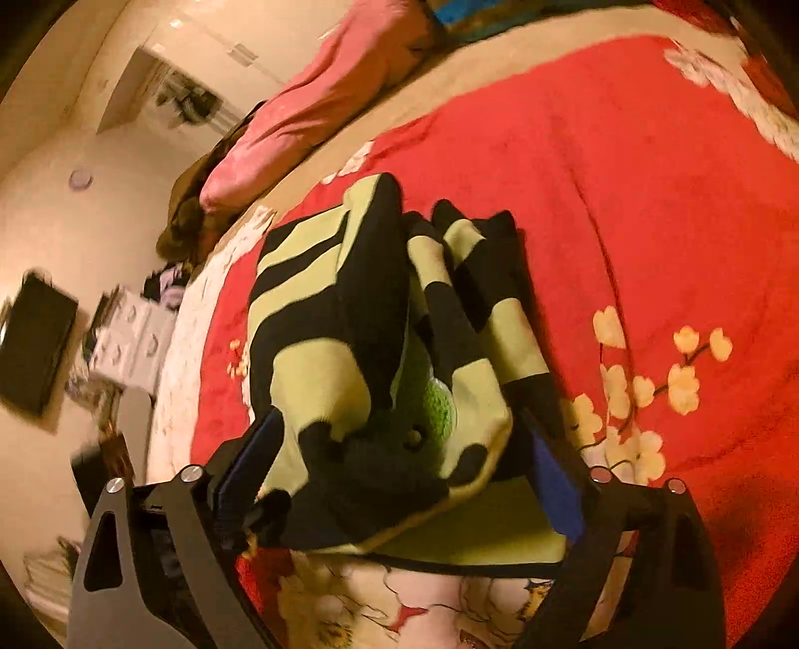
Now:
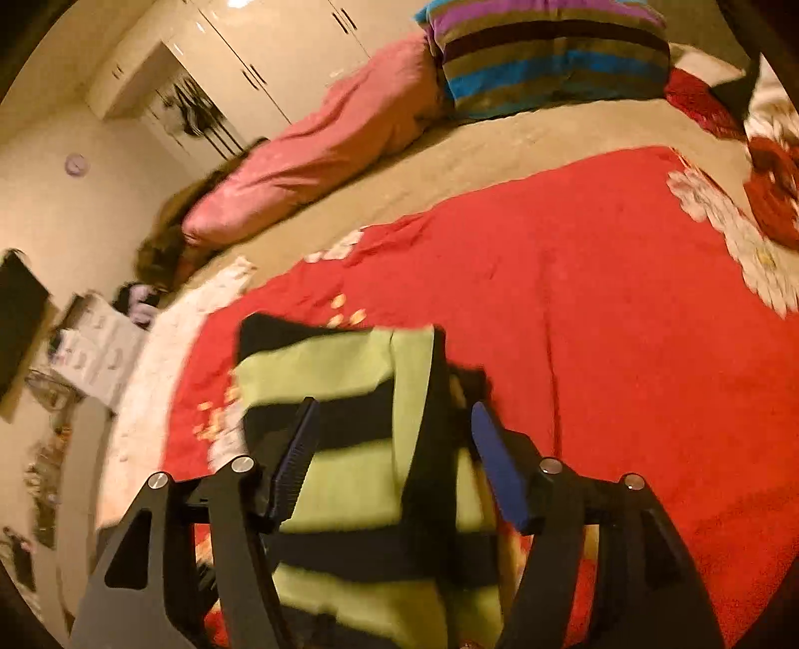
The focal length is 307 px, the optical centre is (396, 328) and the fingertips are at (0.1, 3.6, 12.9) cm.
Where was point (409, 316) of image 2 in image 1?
[429, 197]
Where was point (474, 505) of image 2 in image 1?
[523, 341]
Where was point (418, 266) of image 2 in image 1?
[432, 154]
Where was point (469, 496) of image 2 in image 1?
[516, 333]
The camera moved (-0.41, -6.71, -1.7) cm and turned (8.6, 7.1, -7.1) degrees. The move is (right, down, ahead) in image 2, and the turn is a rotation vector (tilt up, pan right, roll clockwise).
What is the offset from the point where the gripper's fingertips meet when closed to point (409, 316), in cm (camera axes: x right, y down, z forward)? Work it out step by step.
In image 1: (429, 197)
Lens distortion: too large to triangulate
Estimated depth ≈ 29.7 cm
Right of the camera = (x - centre x) · depth / focal length = (409 - 396) · 29.7 / 307 = 1.3 cm
Down from the camera = (y - centre y) · depth / focal length = (316 - 328) · 29.7 / 307 = -1.2 cm
Offset = (right, down, depth) - fingertips = (1.3, -1.2, 29.7) - (0.1, 3.6, 12.9) = (1.2, -4.8, 16.8) cm
Between the fingers? no
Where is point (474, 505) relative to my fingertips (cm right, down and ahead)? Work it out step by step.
In image 1: (523, 341)
Lens distortion: too large to triangulate
Estimated depth ≈ 14.9 cm
Right of the camera ≈ 4.4 cm
Down from the camera ≈ 10.0 cm
Offset = (right, down, depth) - fingertips = (4.4, 10.0, 14.9) - (0.1, 3.6, 12.9) = (4.3, 6.4, 2.0) cm
Between the fingers? no
